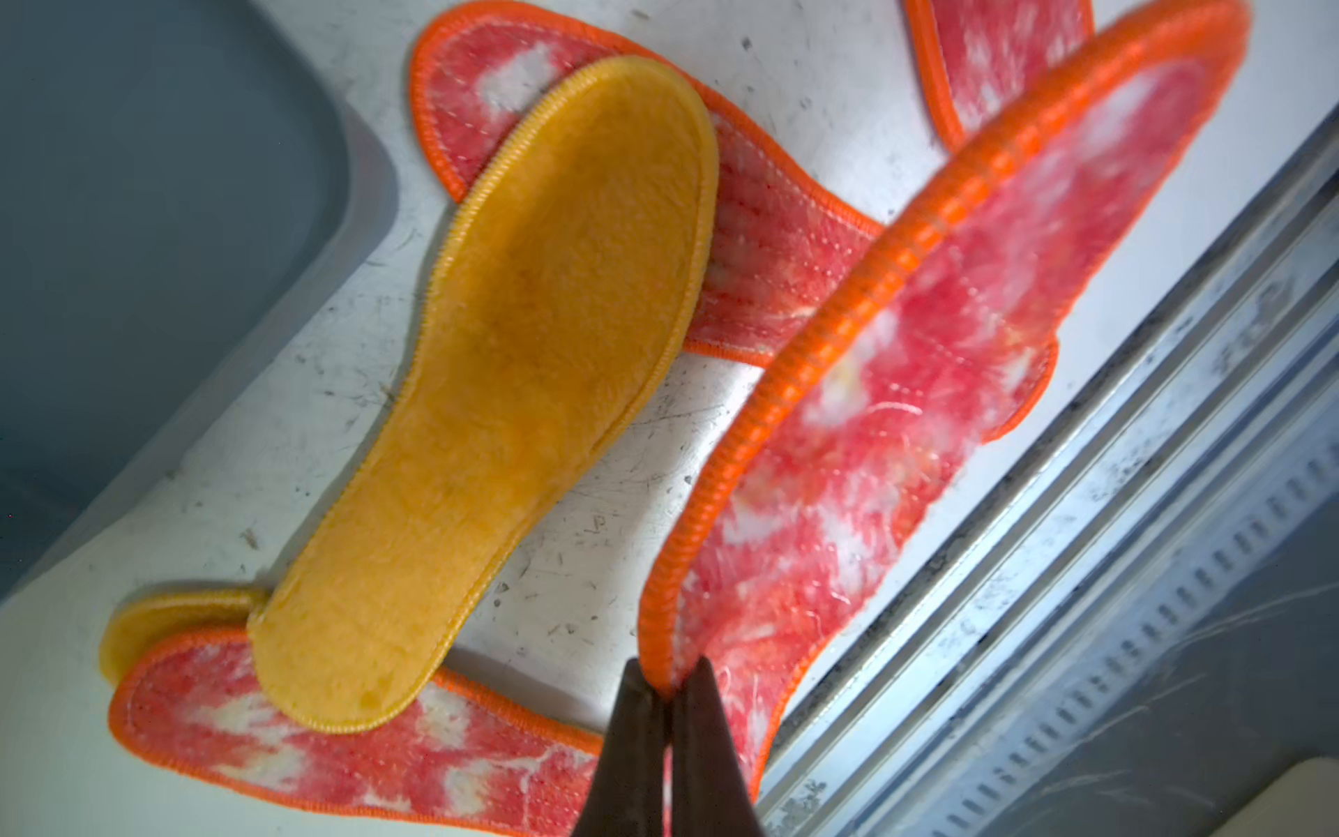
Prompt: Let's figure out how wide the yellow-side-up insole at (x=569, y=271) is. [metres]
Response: About 0.068 metres

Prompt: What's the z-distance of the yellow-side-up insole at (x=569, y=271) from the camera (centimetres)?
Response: About 14.7 centimetres

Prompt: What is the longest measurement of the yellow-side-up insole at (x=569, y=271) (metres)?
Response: About 0.239 metres

